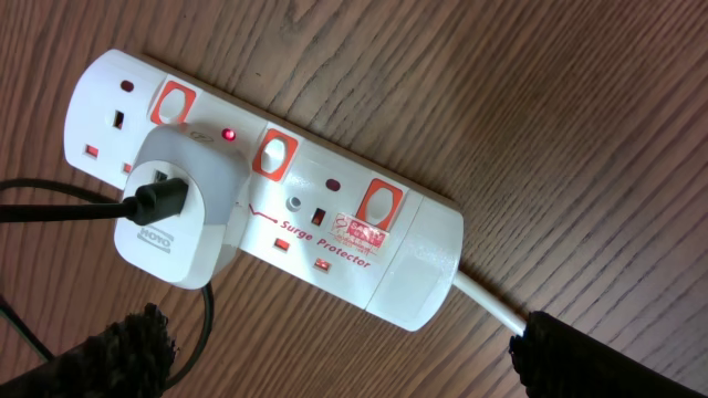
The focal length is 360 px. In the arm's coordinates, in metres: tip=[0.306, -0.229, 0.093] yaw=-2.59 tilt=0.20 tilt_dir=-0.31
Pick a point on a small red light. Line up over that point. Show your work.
Small red light: pixel (229, 135)
Where the gripper would land: (373, 228)
Gap right in the image: about -0.070 m
Gap up in the image: about 0.042 m
Image right, in the arm's axes = (cos(yaw), sin(yaw)) = (cos(-2.59), sin(-2.59)) = (-0.852, -0.524)
Image up, in the arm's axes = (-sin(yaw), cos(yaw)) = (0.524, -0.852)
Move = gap right * image right + gap up * image up = -0.070 * (-0.852, -0.524) + 0.042 * (0.524, -0.852) = (0.082, 0.001) m
Target = tip + move = (0.306, -0.229) + (0.082, 0.001) = (0.388, -0.228) m
Length of the move = sqrt(0.082^2 + 0.001^2) = 0.082 m
Lined up before moving (within 0.02 m)? 0.082 >= 0.02, so no
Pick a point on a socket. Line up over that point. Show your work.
Socket: pixel (332, 221)
Where the gripper would land: (373, 228)
Gap right in the image: about -0.020 m
Gap up in the image: about 0.003 m
Image right, in the arm's axes = (cos(yaw), sin(yaw)) = (cos(-2.59), sin(-2.59)) = (-0.852, -0.524)
Image up, in the arm's axes = (-sin(yaw), cos(yaw)) = (0.524, -0.852)
Move = gap right * image right + gap up * image up = -0.020 * (-0.852, -0.524) + 0.003 * (0.524, -0.852) = (0.019, 0.008) m
Target = tip + move = (0.306, -0.229) + (0.019, 0.008) = (0.325, -0.221) m
Length of the move = sqrt(0.019^2 + 0.008^2) = 0.021 m
Lined up before moving (within 0.02 m)? 0.021 >= 0.02, so no
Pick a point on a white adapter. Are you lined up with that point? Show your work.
White adapter: pixel (178, 221)
Where the gripper would land: (373, 228)
Gap right in the image: about -0.077 m
Gap up in the image: about 0.011 m
Image right, in the arm's axes = (cos(yaw), sin(yaw)) = (cos(-2.59), sin(-2.59)) = (-0.852, -0.524)
Image up, in the arm's axes = (-sin(yaw), cos(yaw)) = (0.524, -0.852)
Move = gap right * image right + gap up * image up = -0.077 * (-0.852, -0.524) + 0.011 * (0.524, -0.852) = (0.071, 0.031) m
Target = tip + move = (0.306, -0.229) + (0.071, 0.031) = (0.377, -0.198) m
Length of the move = sqrt(0.071^2 + 0.031^2) = 0.077 m
Lined up (within 0.02 m)? 0.077 >= 0.02, so no
